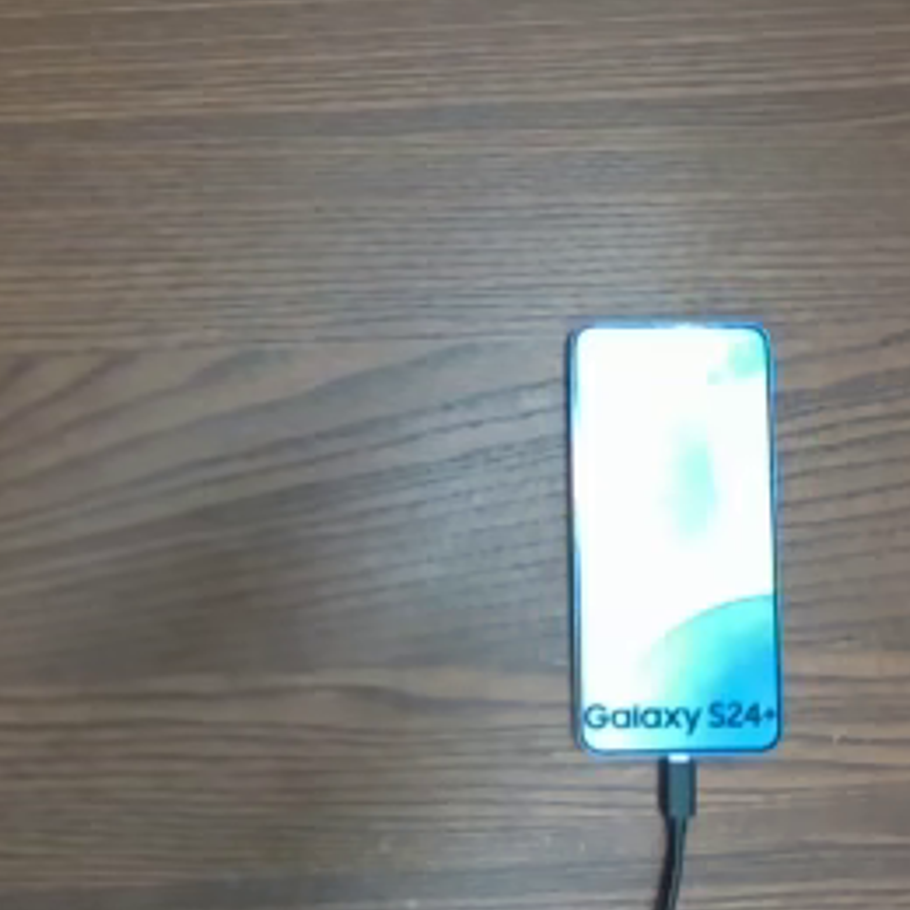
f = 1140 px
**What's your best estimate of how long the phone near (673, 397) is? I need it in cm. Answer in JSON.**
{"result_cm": 15.4}

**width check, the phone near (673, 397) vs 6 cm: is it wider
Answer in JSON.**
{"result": true}

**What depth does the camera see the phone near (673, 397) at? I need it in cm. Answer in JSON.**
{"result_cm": 41.9}

